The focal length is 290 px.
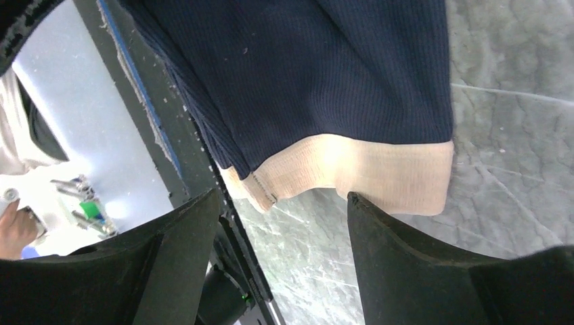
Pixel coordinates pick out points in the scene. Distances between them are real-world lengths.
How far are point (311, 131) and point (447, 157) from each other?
71mm

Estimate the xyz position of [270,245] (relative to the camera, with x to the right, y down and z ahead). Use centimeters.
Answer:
(-2.1, 8.1, 28.3)

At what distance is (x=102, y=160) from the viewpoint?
49.1 cm

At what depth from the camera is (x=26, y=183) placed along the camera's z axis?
0.909m

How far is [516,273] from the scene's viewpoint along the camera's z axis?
4.0 cm

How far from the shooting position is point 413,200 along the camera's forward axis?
0.473 feet

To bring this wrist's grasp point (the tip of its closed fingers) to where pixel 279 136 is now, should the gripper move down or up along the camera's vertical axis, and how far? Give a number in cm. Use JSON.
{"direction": "up", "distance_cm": 3.3}

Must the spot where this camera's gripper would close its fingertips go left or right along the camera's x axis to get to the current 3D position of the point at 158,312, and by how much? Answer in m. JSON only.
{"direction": "left", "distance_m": 0.033}

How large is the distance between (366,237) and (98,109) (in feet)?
1.375

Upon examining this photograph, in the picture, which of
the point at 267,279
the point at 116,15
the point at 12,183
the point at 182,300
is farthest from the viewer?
the point at 12,183

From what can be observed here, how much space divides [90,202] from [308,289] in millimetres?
640

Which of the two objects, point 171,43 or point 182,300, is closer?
point 182,300

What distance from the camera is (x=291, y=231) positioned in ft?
0.829

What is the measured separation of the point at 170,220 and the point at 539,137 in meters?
0.147

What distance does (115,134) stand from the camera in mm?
398

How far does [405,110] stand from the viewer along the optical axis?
0.429 feet

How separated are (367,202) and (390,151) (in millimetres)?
32

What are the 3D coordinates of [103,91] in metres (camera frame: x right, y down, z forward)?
(-0.230, -0.085, 0.356)

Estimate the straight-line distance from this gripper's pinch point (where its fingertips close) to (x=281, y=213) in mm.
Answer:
103

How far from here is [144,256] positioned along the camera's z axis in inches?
2.98

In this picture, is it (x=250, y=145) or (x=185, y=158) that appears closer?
(x=250, y=145)

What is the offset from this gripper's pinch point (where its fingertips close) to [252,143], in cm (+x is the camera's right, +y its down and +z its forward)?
(-1.6, -2.9, 1.4)

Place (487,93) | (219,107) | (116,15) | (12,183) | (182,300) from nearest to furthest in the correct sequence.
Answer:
1. (182,300)
2. (487,93)
3. (219,107)
4. (116,15)
5. (12,183)

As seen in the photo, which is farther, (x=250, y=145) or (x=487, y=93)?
(x=250, y=145)

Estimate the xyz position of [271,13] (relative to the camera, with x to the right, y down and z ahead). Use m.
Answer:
(-0.010, -0.071, 0.140)

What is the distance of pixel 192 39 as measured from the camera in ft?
0.433

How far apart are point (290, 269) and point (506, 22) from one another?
24.8 centimetres
